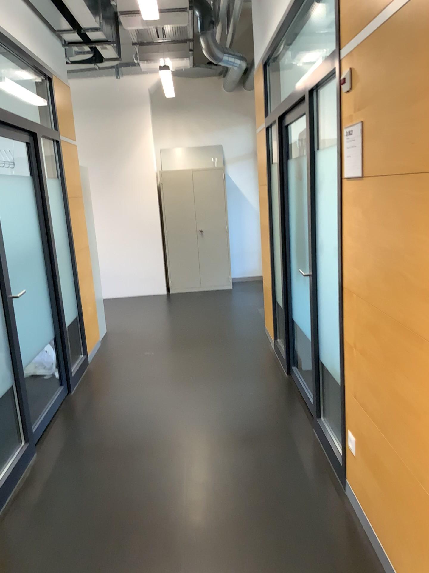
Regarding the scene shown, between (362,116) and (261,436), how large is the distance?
202cm

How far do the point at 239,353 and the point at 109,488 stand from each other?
218cm

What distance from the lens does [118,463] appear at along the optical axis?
2818 millimetres

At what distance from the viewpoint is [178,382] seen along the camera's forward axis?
3.93m

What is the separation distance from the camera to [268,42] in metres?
4.26

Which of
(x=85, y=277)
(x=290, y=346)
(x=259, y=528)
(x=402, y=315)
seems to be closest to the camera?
(x=402, y=315)

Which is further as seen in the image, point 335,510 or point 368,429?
point 335,510

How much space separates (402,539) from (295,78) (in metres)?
3.87

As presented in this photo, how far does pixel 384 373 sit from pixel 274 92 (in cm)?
350

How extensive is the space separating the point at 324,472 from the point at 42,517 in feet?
4.87

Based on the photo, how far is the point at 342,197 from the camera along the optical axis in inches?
84.8

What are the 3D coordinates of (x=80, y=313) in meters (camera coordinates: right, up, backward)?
(-1.24, -0.31, -4.46)

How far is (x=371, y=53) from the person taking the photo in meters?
1.72

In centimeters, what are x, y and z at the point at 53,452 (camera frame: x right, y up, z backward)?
(-100, -108, -299)

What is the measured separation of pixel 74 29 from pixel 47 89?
59 cm

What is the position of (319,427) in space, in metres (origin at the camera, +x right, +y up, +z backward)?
(0.66, -0.92, -2.97)

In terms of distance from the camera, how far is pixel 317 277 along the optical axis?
2859 millimetres

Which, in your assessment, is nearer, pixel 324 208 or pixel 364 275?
pixel 364 275

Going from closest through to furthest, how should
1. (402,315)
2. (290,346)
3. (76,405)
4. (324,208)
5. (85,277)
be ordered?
(402,315) → (324,208) → (76,405) → (290,346) → (85,277)

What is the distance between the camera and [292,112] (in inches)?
119

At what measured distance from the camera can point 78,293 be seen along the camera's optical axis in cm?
432

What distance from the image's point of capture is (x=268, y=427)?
10.2ft

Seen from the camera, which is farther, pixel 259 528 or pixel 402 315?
pixel 259 528
